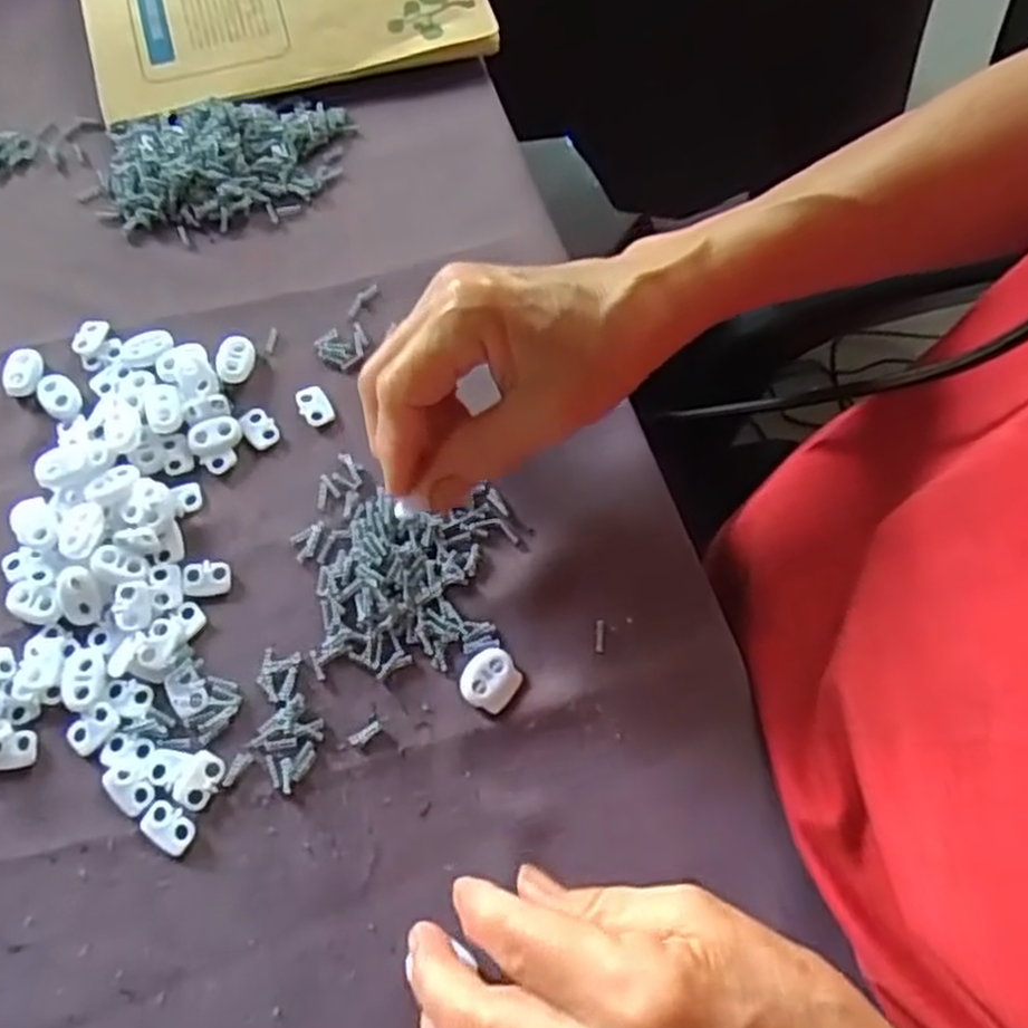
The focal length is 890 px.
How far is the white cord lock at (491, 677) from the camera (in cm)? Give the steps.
Endpoints: (511, 656), (469, 704)
Physical size ≈ 2.4 cm
Apparent size = √((511 - 469)² + (704 - 656)²) = 64 px
Depth = focal length · physical size / apparent size = 890 · 2.4 / 64 = 33.4 cm
